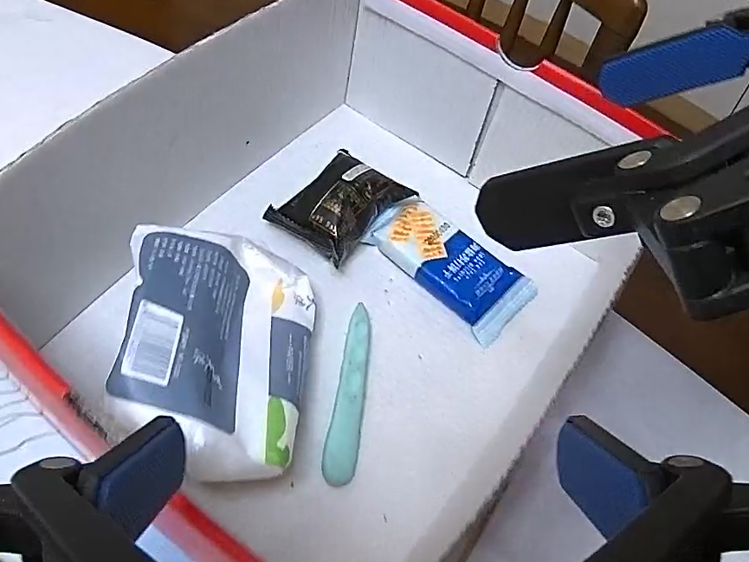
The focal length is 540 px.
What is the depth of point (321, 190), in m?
0.313
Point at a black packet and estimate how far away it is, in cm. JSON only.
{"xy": [332, 214], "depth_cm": 30.5}
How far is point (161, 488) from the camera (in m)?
0.111
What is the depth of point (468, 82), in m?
0.309
